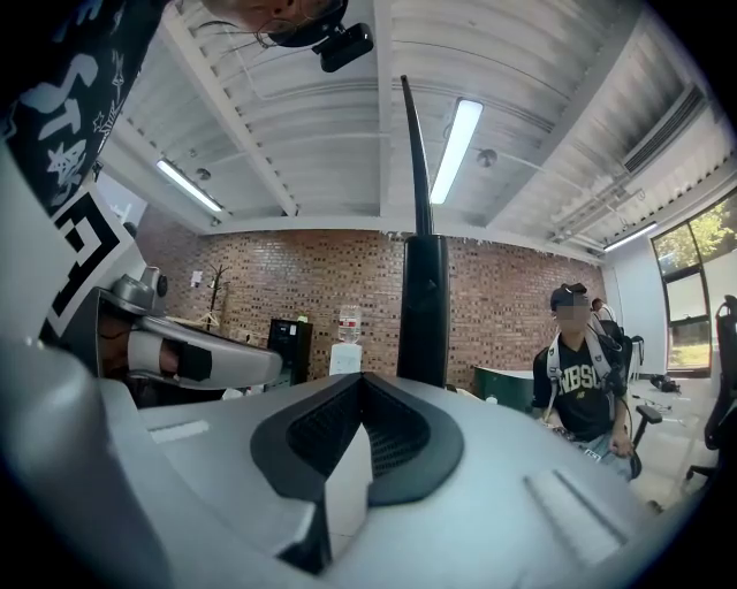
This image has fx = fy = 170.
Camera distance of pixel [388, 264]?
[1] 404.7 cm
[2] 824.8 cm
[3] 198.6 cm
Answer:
[3] 198.6 cm
